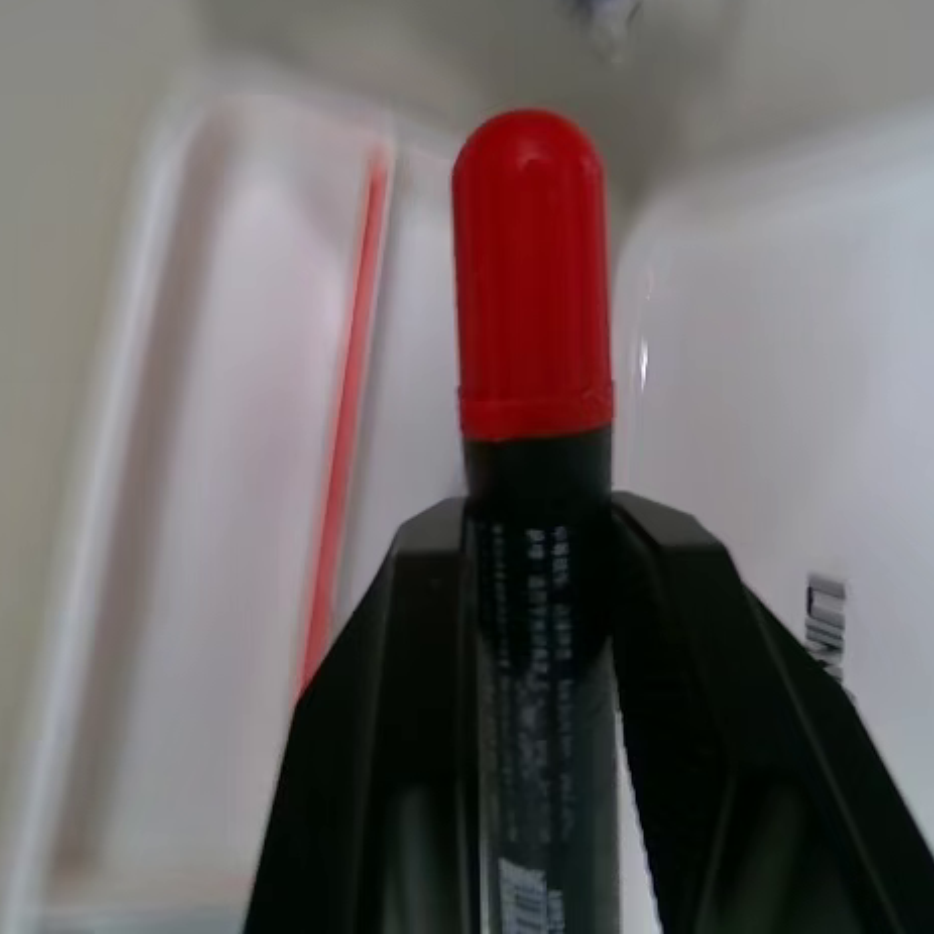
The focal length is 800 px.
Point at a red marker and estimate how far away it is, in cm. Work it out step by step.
Pixel: (531, 307)
Endpoints: (466, 525), (607, 520)
Apparent size = sqrt((607 - 466)^2 + (525 - 520)^2) = 141 px
Actual size: about 1.6 cm
Depth = focal length * actual size / apparent size = 800 * 1.6 / 141 = 9.1 cm
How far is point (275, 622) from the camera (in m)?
0.14
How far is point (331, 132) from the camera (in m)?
0.16
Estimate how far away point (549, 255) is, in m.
0.08
